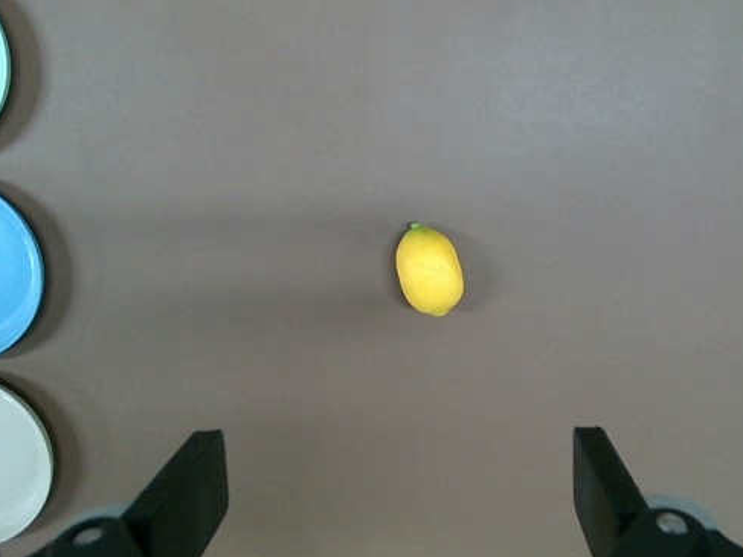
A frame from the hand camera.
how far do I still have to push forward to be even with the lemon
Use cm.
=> approx. 38.6 cm
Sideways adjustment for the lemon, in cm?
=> right 0.3 cm
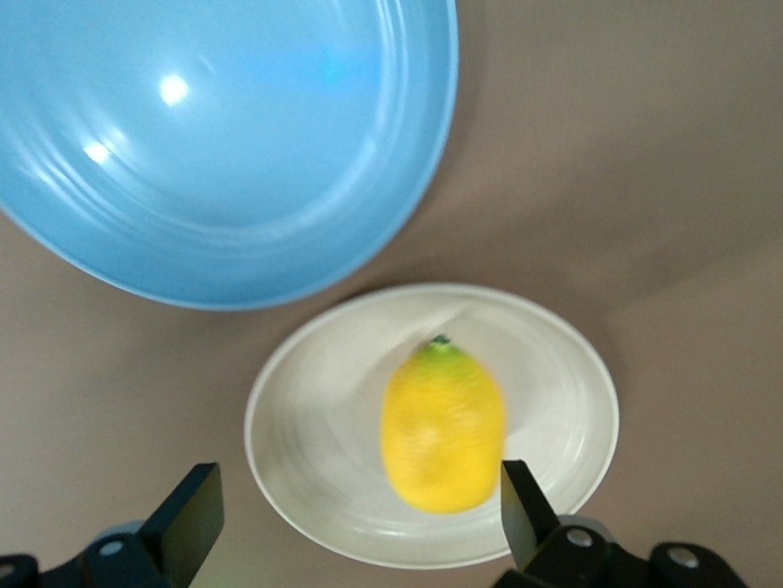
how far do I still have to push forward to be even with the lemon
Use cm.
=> approx. 5.1 cm
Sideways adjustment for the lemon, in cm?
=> right 3.4 cm
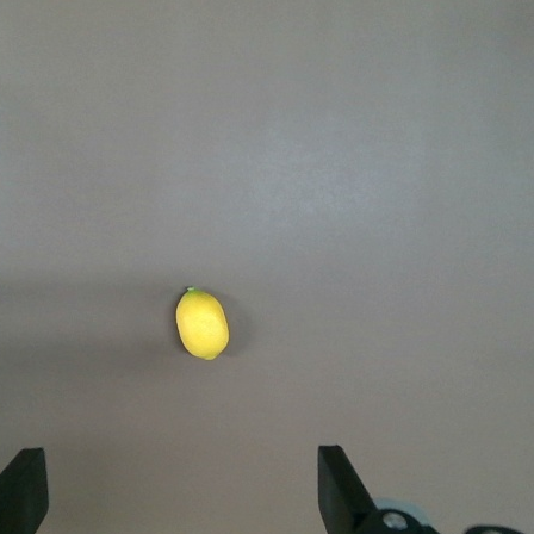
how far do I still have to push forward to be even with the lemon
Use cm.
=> approx. 38.7 cm
